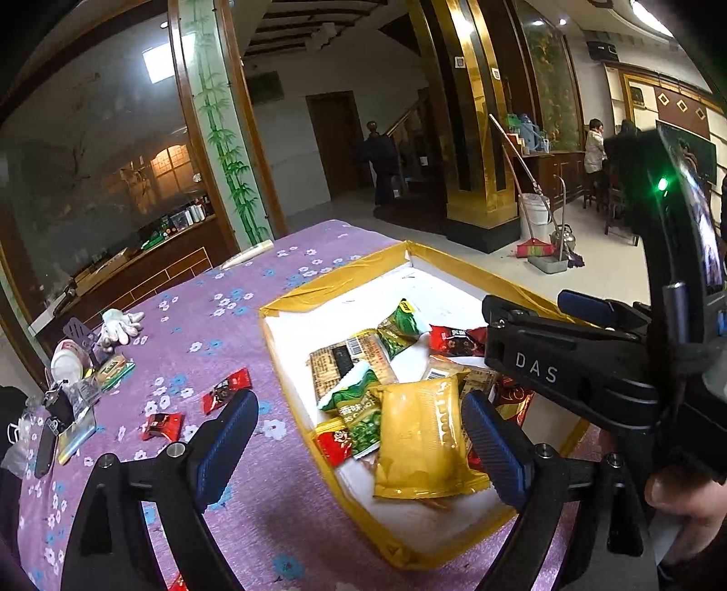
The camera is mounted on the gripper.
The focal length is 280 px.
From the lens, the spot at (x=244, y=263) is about 0.596 meters away.
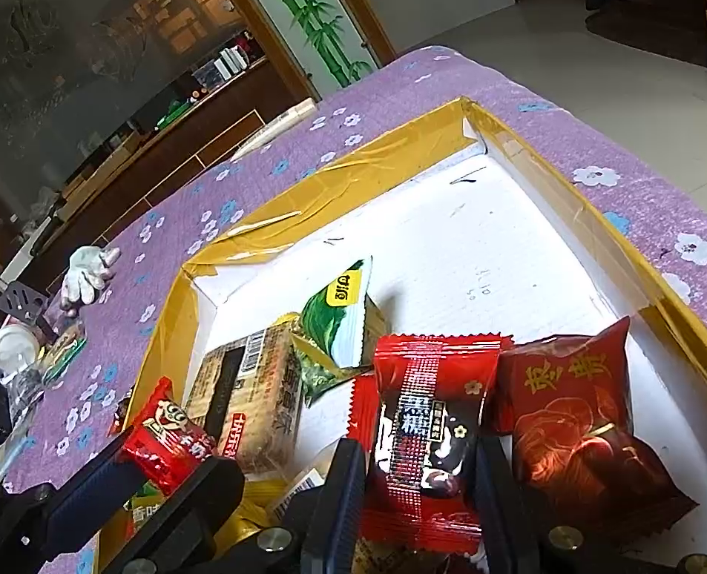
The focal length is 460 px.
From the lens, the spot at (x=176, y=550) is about 0.072 meters away.
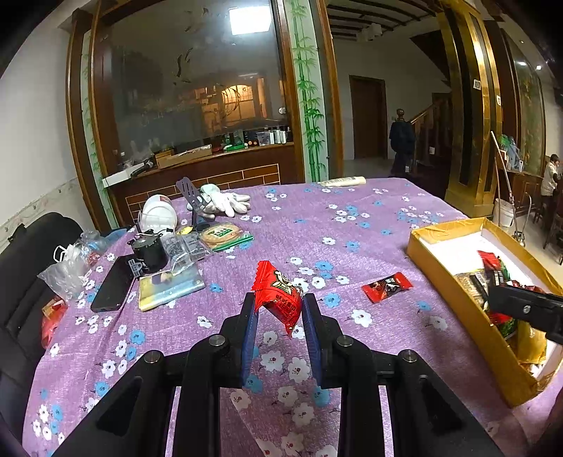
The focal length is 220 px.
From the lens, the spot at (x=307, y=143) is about 1.265 meters away.
